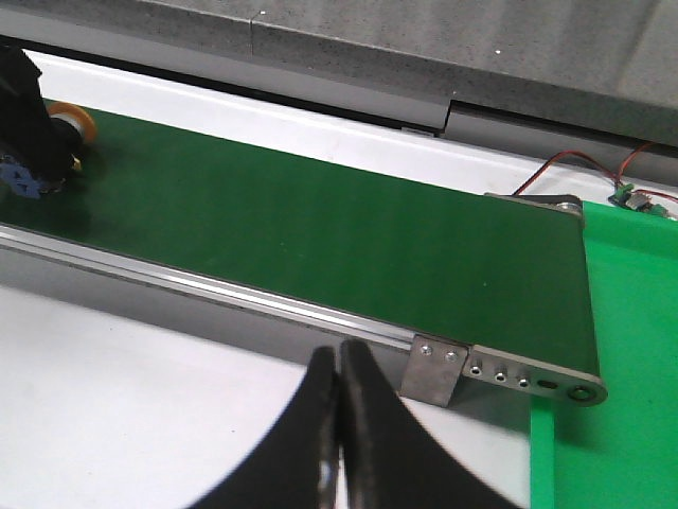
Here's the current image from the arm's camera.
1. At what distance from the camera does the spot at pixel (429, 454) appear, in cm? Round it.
approx. 7cm
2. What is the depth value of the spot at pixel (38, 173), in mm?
approx. 341mm
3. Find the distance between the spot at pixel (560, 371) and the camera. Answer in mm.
approx. 302mm
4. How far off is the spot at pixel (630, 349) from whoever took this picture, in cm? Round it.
approx. 40cm
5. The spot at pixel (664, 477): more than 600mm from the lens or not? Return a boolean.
false
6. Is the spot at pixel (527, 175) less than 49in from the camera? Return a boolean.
true
